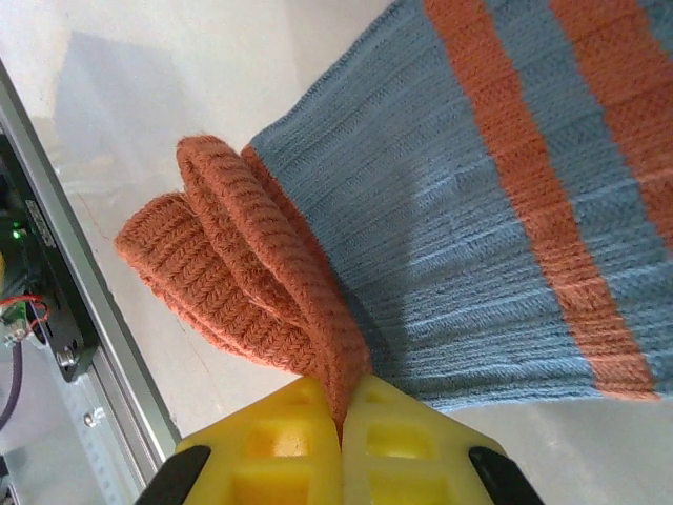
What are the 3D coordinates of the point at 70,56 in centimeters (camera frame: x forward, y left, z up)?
(22.2, 14.3, 10.7)

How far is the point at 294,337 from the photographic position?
0.090m

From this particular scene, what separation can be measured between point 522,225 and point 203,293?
67 millimetres

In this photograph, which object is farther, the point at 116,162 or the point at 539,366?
the point at 116,162

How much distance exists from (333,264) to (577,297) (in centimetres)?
5.8

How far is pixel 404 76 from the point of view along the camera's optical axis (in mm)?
91

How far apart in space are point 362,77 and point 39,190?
0.277 m

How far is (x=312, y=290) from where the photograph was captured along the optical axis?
0.089 metres

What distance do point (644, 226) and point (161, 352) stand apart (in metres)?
0.212

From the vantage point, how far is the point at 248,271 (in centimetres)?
8.9

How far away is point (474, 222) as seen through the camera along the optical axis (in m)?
0.086

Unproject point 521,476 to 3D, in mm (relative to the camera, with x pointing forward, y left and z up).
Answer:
(57, -26, -31)

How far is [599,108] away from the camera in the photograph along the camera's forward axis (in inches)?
2.76

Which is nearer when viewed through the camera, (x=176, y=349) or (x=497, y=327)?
(x=497, y=327)

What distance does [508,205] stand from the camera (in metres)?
0.082

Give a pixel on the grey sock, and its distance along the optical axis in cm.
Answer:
(473, 242), 8.7 cm

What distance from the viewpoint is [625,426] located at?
8.5 centimetres

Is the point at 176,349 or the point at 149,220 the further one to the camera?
the point at 176,349
